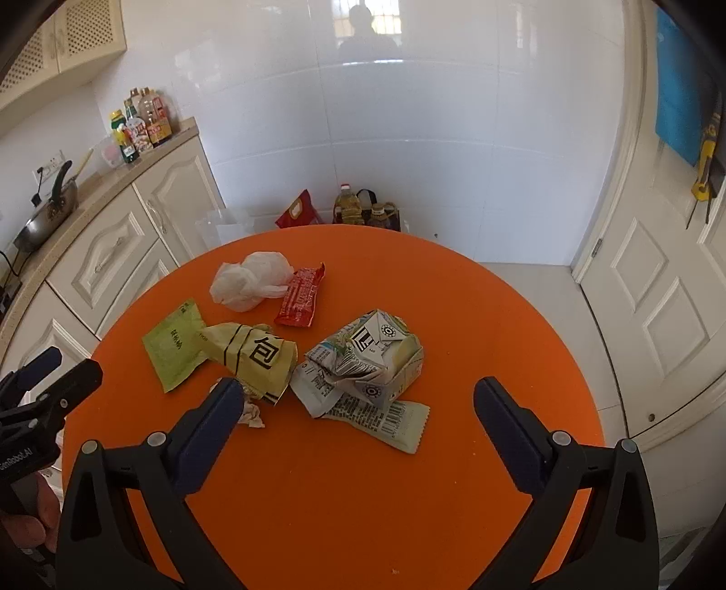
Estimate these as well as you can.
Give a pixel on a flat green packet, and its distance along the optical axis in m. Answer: (174, 345), 0.224m
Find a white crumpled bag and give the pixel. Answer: (252, 280)
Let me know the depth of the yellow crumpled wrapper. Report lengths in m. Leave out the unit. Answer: 0.179
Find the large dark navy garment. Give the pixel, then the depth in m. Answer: Not visible
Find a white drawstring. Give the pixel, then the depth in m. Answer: Not in this picture
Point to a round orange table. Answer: (363, 499)
